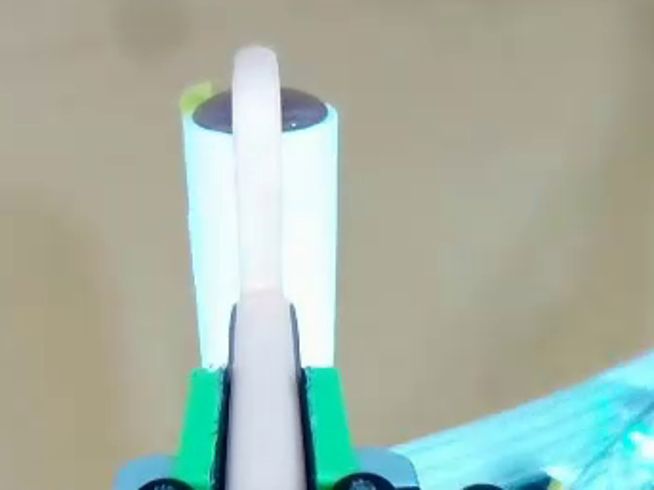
Along the viewing direction, how far away is the surface at <42, 61>?
(a) 0.201 meters (b) 0.891 meters (c) 1.876 meters (d) 0.424 meters
Answer:
d
What distance is the surface at <630, 456> from the camera at?
(a) 0.870 meters (b) 2.802 meters (c) 1.897 meters (d) 1.285 meters
Answer:
a
For this image, determine the depth of the surface at <136, 201>.
(a) 0.472 meters (b) 0.305 meters (c) 1.132 meters (d) 0.731 meters
Answer:
a
Please tell me whether the surface at <271, 296> or the surface at <79, 487> is farther from the camera.
(a) the surface at <271, 296> (b) the surface at <79, 487>
Answer:
b
What distance separates the surface at <121, 153> from the camera?
(a) 0.045 meters (b) 0.459 meters (c) 0.211 meters (d) 0.097 meters
Answer:
b
The surface at <370, 393> — depth?
(a) 0.284 meters (b) 0.586 meters
Answer:
b
Find the real distance, not the image one, between the surface at <136, 201> and the surface at <630, 456>.
(a) 0.758 meters (b) 0.377 meters
Answer:
a
